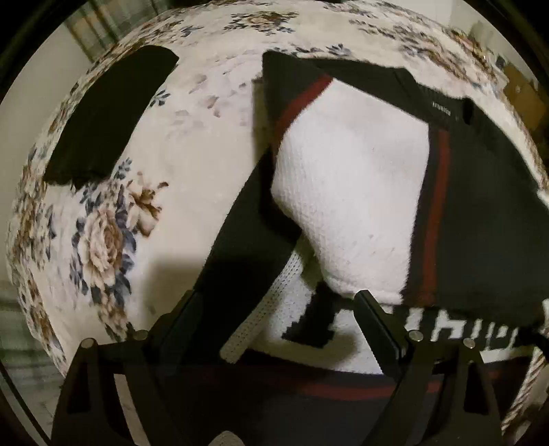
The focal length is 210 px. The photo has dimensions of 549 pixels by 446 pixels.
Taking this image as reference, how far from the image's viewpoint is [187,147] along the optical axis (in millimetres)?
214

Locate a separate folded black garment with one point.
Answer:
(103, 116)

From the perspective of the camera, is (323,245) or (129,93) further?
(129,93)

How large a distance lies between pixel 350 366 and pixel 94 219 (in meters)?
0.33

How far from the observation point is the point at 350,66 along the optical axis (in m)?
0.20

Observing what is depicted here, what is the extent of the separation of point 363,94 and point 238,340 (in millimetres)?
257

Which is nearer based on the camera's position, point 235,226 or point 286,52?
point 235,226

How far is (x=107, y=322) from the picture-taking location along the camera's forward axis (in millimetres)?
172

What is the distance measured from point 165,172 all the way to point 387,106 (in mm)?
252

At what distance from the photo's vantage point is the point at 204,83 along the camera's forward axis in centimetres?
24.7

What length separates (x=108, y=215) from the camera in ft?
0.68

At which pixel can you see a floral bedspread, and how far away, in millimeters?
(192, 144), 214 millimeters

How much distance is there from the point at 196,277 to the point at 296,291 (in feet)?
0.28

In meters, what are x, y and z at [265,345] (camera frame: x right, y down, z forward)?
(-0.007, 0.088, 0.149)

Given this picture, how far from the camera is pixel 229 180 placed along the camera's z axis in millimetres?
194

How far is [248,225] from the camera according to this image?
16.6 centimetres

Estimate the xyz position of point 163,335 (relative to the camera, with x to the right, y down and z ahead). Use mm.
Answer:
(-44, 40, 69)

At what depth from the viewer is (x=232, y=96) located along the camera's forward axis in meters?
0.23
